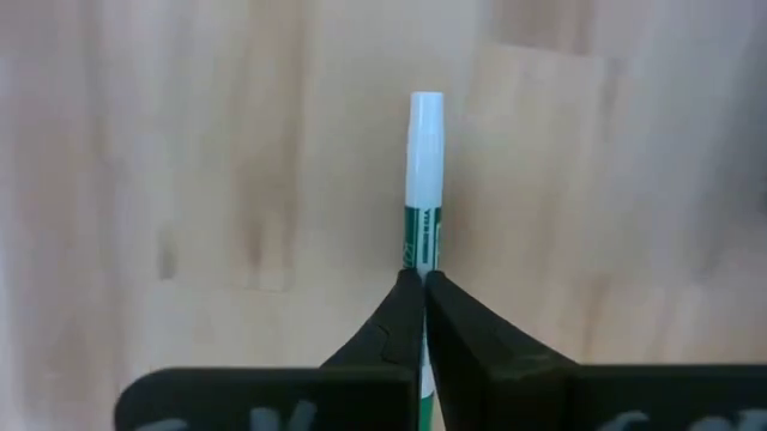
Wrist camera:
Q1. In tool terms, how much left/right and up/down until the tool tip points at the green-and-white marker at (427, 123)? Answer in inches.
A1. 0.0 in right and 1.7 in up

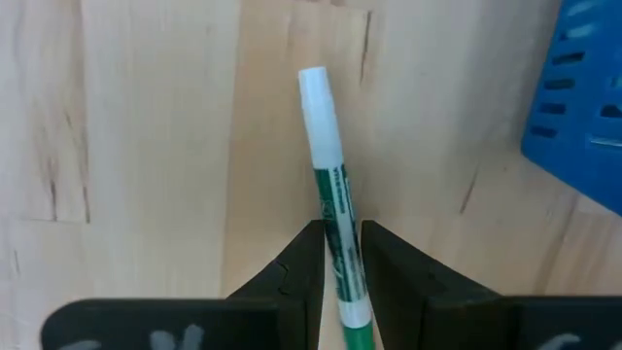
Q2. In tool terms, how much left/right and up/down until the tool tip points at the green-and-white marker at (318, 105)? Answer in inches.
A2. 0.3 in left and 1.7 in up

